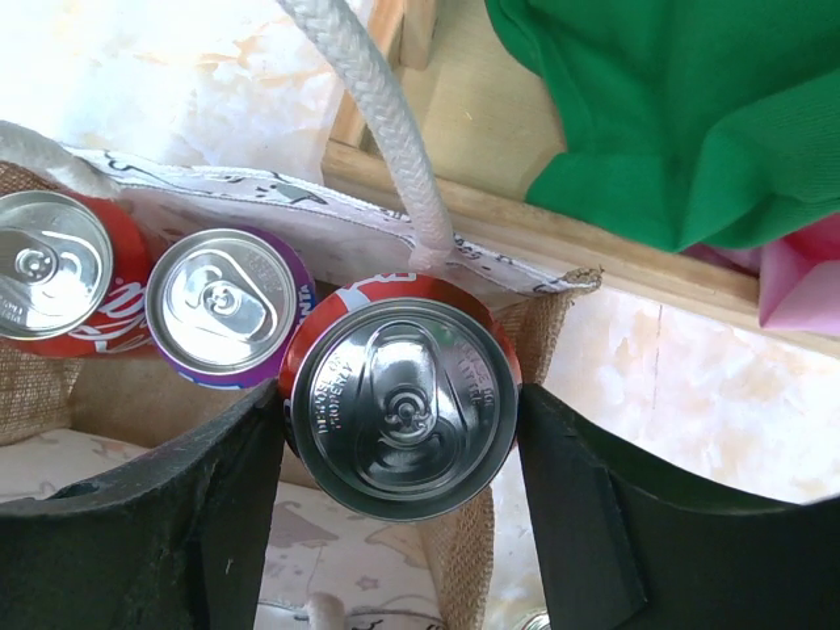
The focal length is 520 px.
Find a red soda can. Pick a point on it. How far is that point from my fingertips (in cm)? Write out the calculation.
Where the fingertips would meet: at (406, 389), depth ≈ 14.9 cm
Red soda can: at (400, 377), depth ≈ 12.3 cm
Ahead = object depth - fingertip depth = 12.3 - 14.9 = -2.6 cm
Right of the fingertips ≈ -0.1 cm
Down from the fingertips ≈ -0.6 cm
Straight-line distance = √(ahead² + right² + down²) = √((-2.6)² + (-0.1)² + (-0.6)²) = 2.7 cm
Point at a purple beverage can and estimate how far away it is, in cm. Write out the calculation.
Location: (231, 292)
Edge pixels: (185, 377), (262, 232)
Size in the image = √((262 - 185)² + (377 - 232)²) = 164 px
Physical size ≈ 6.1 cm
Distance from the camera = focal length · physical size / size in the image = 520 · 6.1 / 164 = 19.3 cm
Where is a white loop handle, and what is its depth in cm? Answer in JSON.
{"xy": [24, 147], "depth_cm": 13.3}
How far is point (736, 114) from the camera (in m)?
0.200
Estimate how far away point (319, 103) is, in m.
0.315
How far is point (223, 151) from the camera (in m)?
0.307
